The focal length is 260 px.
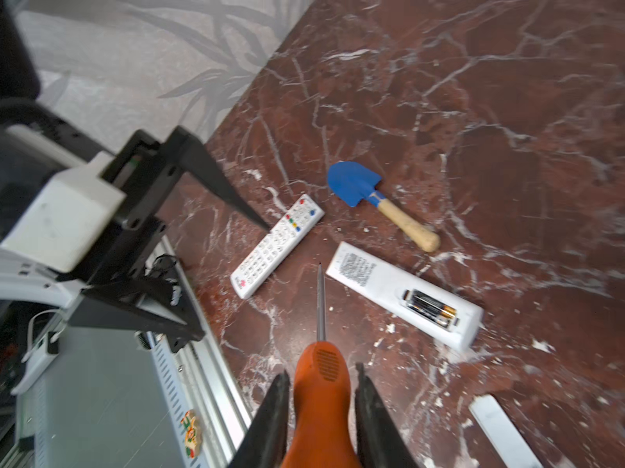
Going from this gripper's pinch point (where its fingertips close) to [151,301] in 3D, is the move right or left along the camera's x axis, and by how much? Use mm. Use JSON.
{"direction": "left", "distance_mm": 126}

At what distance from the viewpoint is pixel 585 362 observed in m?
0.23

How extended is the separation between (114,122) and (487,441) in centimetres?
80.7

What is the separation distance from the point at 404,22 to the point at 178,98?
1.679ft

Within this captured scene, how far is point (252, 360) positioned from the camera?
0.40m

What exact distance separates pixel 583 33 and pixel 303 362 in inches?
19.14

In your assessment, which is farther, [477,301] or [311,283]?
[311,283]

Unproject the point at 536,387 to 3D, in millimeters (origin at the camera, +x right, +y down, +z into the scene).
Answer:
(210, 134, 240)

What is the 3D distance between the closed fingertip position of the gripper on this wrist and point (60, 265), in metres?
0.12

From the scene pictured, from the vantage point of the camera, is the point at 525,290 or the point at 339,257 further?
the point at 339,257

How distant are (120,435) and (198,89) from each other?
27.16 inches

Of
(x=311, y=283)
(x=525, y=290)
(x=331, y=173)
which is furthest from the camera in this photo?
(x=331, y=173)

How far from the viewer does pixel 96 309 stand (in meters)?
0.16

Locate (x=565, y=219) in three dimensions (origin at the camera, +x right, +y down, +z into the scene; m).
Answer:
(0.264, -0.014, 0.269)

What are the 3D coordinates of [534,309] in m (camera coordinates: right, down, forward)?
(0.223, 0.071, 0.258)

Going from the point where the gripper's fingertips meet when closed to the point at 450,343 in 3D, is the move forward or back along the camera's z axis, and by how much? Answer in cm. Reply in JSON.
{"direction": "forward", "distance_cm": 17.4}

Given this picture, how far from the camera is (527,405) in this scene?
239mm

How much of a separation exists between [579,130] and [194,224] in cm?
63.1

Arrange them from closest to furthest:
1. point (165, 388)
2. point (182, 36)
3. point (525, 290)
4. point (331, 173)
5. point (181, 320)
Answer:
point (181, 320) → point (525, 290) → point (331, 173) → point (165, 388) → point (182, 36)

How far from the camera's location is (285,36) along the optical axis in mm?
695

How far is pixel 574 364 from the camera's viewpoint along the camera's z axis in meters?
0.23

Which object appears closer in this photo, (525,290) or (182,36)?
(525,290)

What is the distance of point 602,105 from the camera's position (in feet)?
0.93

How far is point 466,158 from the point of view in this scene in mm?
339

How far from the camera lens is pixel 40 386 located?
0.67 meters

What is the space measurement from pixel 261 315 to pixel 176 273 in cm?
23.6

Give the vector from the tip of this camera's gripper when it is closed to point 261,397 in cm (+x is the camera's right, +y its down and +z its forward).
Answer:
(-7.2, 16.3, 27.7)
